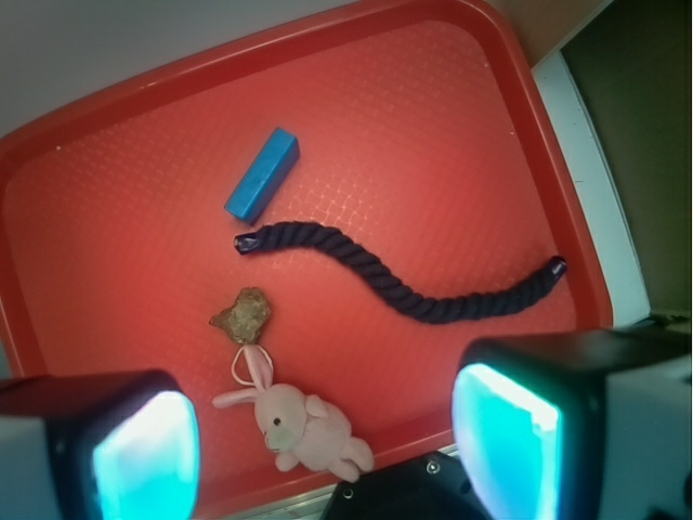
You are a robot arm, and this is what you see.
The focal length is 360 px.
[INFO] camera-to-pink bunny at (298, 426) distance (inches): 8.6
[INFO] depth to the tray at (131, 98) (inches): 9.5
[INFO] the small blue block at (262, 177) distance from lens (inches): 8.7
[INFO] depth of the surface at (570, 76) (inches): 9.9
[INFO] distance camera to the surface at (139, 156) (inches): 9.7
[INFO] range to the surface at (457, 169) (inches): 9.8
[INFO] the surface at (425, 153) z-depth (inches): 9.8
